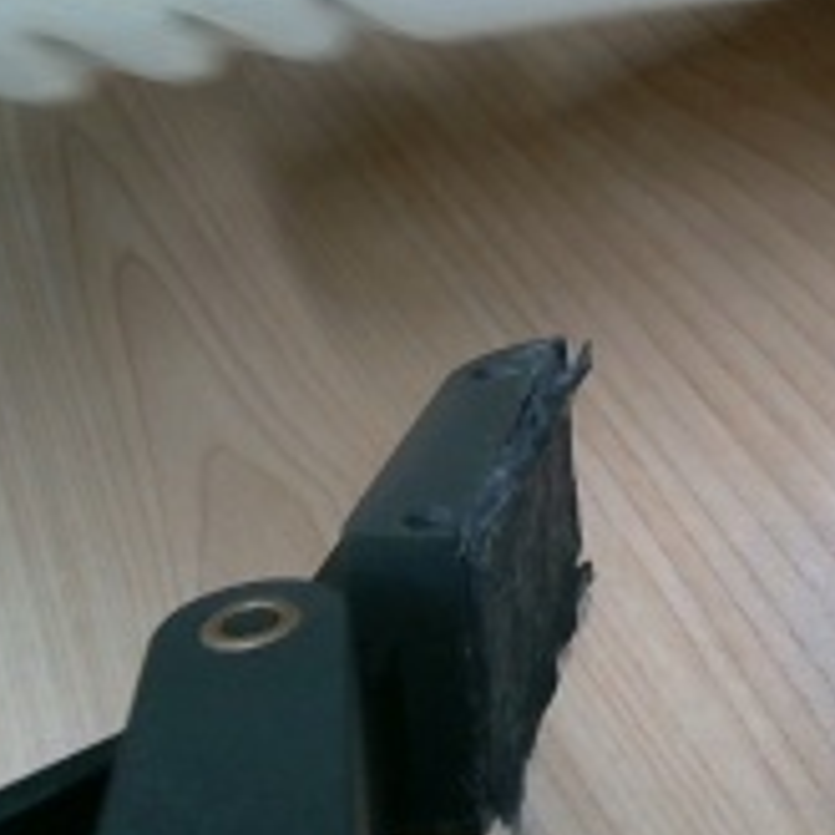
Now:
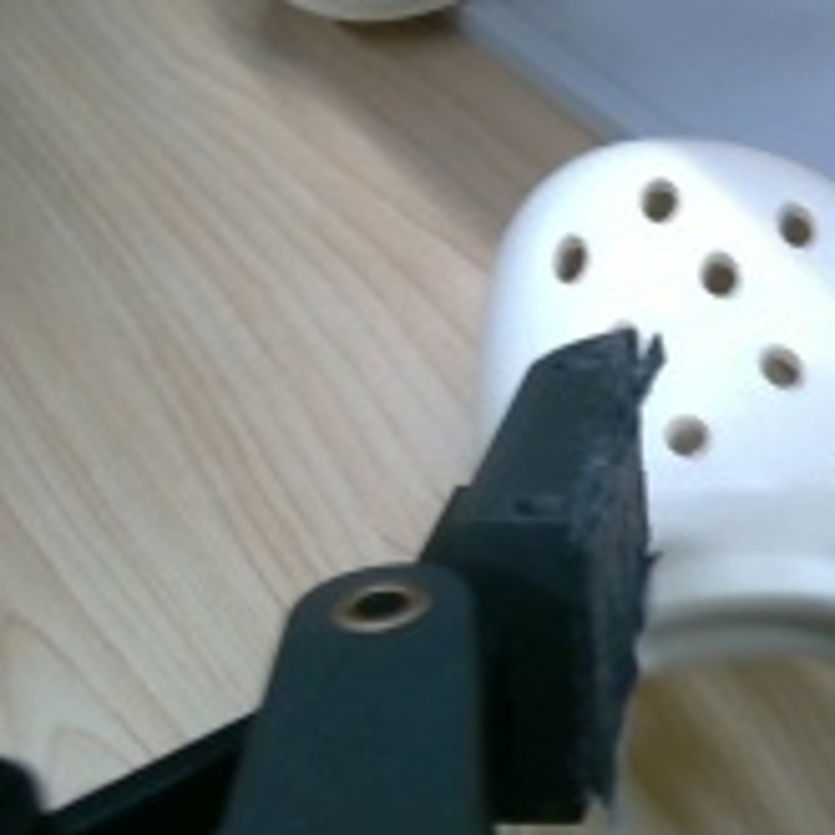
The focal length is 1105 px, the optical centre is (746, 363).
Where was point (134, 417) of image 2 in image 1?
[706, 767]
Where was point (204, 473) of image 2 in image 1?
out of view
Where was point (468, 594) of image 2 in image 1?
on the gripper
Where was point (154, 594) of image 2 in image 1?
out of view
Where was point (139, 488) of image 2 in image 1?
out of view
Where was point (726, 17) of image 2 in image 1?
out of view
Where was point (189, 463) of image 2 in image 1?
out of view
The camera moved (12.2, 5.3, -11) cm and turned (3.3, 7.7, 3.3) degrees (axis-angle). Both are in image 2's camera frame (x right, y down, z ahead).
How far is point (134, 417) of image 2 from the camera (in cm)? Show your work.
In image 1: (706, 767)
Lens distortion: small
With the camera's turn undone = (706, 767) rotated by (-3.3, -7.7, -3.3) degrees = (579, 853)
Shift in x = 579 - 134 = 445 px
Pixels from centre = 579 - 746 = -167 px
Depth = (focal length * move right - pixels from centre * move ahead) / shift = (1105 * 12.2 - (-167) * (-11)) / 445 = (13481 - 1837) / 445 = 11644 / 445 = 26.2 cm
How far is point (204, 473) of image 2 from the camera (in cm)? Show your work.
In image 1: out of view, so can't triangulate
Depth by eye ~ 24.6 cm
